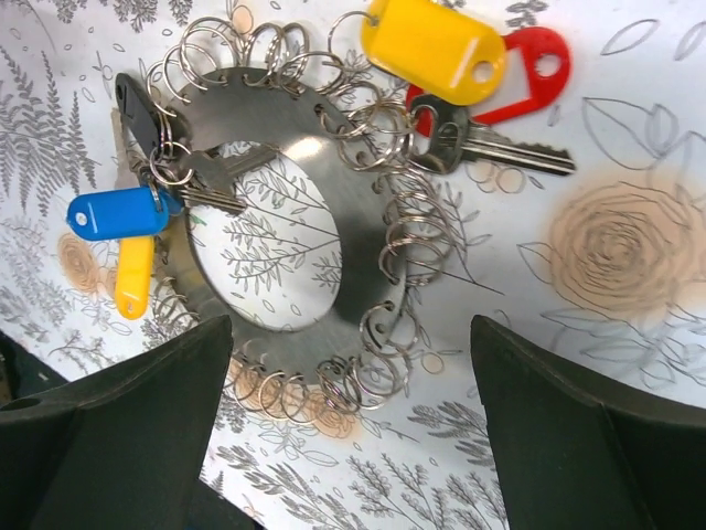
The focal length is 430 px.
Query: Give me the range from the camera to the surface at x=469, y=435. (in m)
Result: Estimated at 0.173 m.
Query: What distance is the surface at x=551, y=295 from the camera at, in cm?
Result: Maybe 14.1 cm.
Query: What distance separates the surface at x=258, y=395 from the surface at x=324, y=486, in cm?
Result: About 5.9 cm, straight-line.
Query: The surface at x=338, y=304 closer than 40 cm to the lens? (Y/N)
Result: Y
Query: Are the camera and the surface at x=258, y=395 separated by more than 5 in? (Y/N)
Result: Y
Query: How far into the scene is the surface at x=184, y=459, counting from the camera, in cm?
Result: 10.9 cm, roughly.
